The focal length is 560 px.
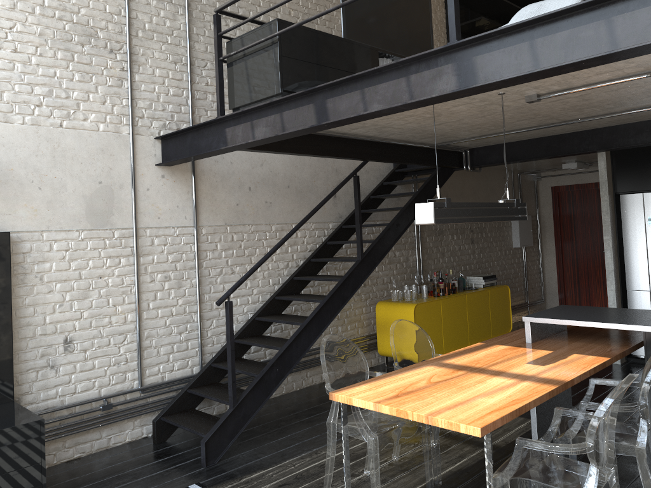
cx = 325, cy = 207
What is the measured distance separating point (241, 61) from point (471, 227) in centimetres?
528

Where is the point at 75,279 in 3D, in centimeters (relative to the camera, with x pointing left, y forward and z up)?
(192, 431, -55)

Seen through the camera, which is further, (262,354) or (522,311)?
(522,311)

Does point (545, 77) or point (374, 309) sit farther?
point (374, 309)

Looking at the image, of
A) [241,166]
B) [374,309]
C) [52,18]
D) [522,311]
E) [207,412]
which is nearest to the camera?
[52,18]

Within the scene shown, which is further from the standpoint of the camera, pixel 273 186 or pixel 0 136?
pixel 273 186

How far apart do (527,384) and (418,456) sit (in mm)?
1292

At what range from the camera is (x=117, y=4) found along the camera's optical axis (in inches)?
185

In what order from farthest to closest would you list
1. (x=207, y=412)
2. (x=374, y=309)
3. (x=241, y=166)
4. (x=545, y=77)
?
(x=374, y=309) > (x=241, y=166) > (x=207, y=412) > (x=545, y=77)

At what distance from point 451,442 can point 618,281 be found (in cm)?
330

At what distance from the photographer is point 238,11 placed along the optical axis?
559cm

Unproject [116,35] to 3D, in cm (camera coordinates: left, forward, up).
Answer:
(174, 468, 143)

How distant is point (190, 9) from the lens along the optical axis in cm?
521

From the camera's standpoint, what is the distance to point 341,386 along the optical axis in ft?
11.5

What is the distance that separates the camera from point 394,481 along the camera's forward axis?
11.8 ft

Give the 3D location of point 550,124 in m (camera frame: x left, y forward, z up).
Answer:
(-1.99, 4.98, 0.73)

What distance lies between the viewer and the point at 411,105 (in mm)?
2960

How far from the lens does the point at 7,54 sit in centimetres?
409

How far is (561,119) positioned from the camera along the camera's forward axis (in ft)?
15.8

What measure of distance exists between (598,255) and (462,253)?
2.82 meters

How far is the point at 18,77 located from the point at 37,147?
0.52m

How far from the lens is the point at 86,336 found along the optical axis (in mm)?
4345

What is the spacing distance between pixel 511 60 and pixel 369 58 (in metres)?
2.01
